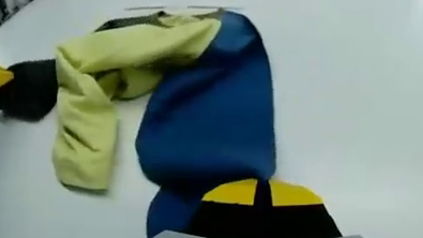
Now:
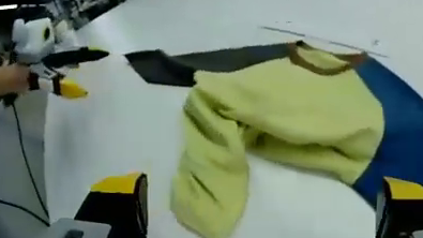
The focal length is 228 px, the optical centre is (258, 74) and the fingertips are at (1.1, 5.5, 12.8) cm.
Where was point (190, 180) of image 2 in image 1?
[65, 137]
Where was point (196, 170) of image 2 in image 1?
[66, 122]
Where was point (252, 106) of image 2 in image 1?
[102, 52]
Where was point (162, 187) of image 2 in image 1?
[45, 159]
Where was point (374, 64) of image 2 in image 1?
[226, 13]
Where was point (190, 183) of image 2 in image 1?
[66, 141]
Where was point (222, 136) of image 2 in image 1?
[79, 83]
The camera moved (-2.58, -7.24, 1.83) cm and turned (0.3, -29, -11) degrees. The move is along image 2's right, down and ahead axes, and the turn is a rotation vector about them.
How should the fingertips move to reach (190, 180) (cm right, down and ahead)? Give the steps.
Same point in image 1: (65, 137)
Lens distortion: too large to triangulate
Depth ~ 19.6 cm
Right of the camera ~ -6.5 cm
Down from the camera ~ 10.3 cm
Offset = (right, down, depth) - fingertips = (-6.5, 10.3, 19.6) - (1.1, 5.5, 12.8) = (-7.6, 4.8, 6.8) cm
Between the fingers? no
